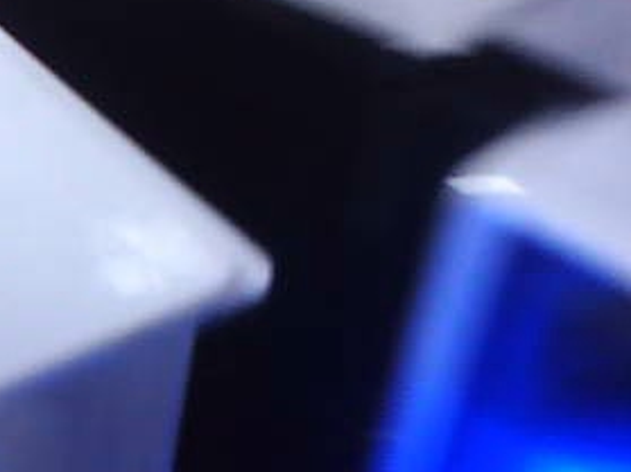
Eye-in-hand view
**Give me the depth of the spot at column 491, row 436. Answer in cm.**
about 11.6 cm

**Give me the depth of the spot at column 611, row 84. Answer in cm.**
about 12.1 cm

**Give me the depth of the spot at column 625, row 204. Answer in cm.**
about 10.5 cm

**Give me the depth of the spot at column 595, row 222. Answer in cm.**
about 10.3 cm

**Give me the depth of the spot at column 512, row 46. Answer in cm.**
about 12.3 cm

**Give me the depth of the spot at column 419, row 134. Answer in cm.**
about 11.5 cm

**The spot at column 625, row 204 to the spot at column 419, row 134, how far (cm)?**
about 2.3 cm

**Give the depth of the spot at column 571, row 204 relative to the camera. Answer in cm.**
about 10.4 cm

